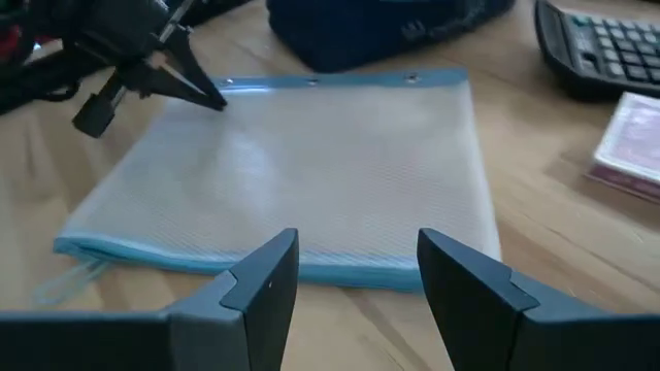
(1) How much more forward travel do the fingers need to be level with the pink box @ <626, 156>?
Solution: 4.9 in
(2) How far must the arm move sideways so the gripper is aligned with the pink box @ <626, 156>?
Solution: right by 7.6 in
